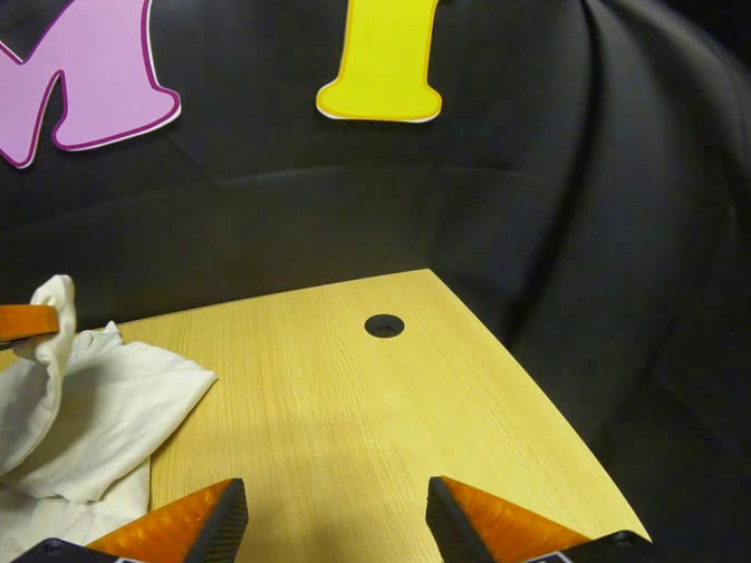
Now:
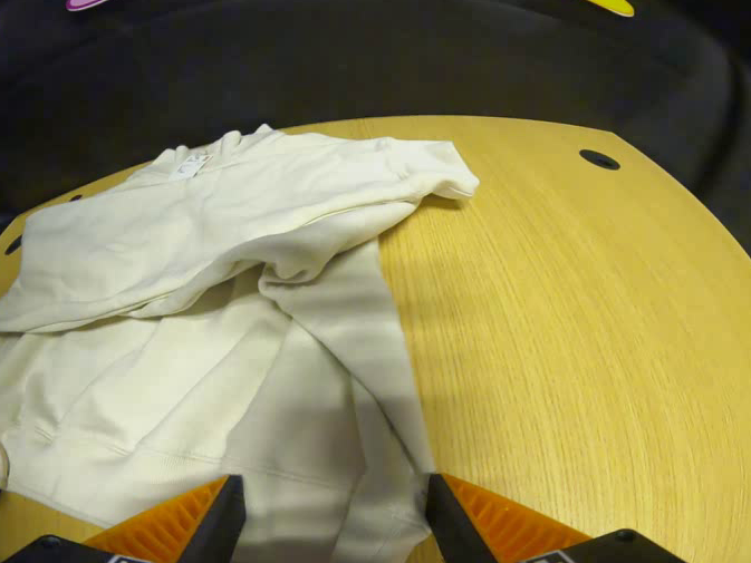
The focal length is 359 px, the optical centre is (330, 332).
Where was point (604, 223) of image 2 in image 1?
[336, 411]
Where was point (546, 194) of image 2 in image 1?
[289, 390]
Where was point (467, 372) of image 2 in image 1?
hidden
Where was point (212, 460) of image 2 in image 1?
out of view
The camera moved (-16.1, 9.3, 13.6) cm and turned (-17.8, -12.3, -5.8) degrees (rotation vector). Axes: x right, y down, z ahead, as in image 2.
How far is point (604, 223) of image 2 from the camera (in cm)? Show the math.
In image 1: (336, 411)
Lens distortion: too large to triangulate
Depth ≈ 23.9 cm
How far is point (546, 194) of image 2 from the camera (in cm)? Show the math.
In image 1: (289, 390)
Lens distortion: too large to triangulate
Depth ≈ 26.9 cm
